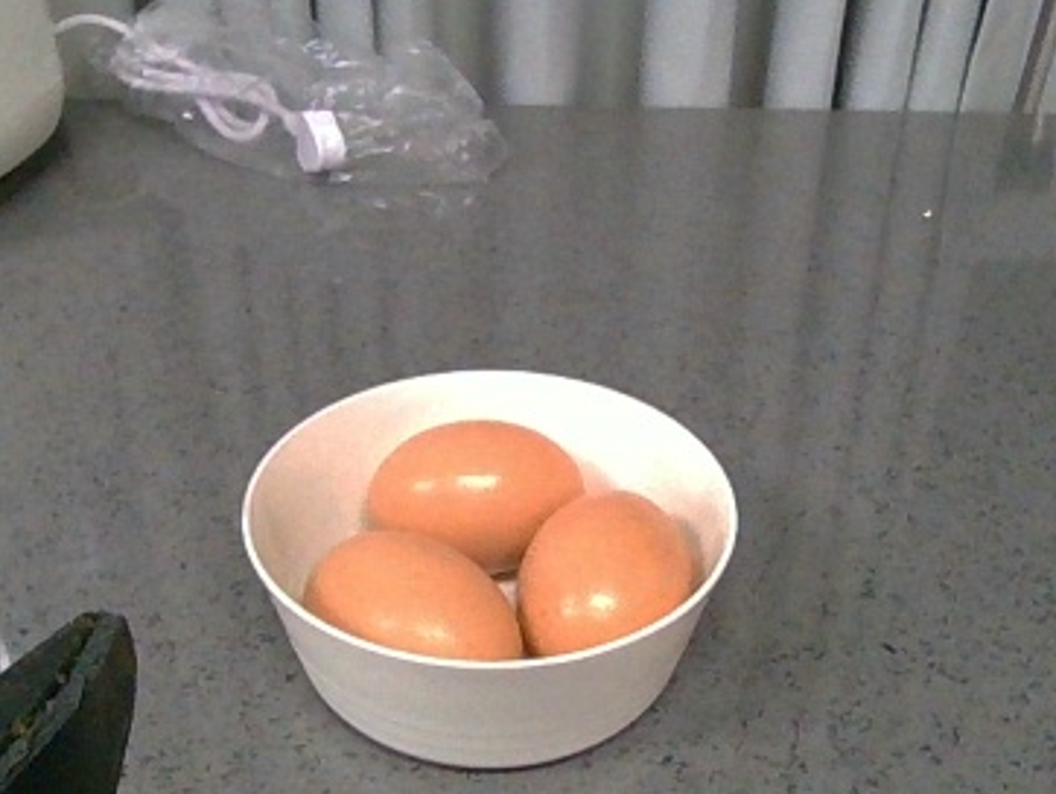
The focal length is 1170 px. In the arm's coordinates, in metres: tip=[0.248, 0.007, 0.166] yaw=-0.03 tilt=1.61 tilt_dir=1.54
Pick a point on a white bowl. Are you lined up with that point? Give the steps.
White bowl: pixel (491, 704)
Where the gripper would land if lowered vertically: below the picture
Error right in the picture: about -0.011 m
Error up in the picture: about 0.107 m
Picture right, in the arm's axes = (cos(yaw), sin(yaw)) = (cos(-0.03), sin(-0.03)) = (1.000, -0.030)
Picture up, in the arm's axes = (-sin(yaw), cos(yaw)) = (0.030, 1.000)
Move = error right * picture right + error up * picture up = -0.011 * (1.000, -0.030) + 0.107 * (0.030, 1.000) = (-0.008, 0.107) m
Target = tip + move = (0.248, 0.007) + (-0.008, 0.107) = (0.240, 0.114) m
Length of the move = sqrt((-0.008)^2 + 0.107^2) = 0.107 m
Lined up (within 0.02 m)? 0.107 >= 0.02, so no
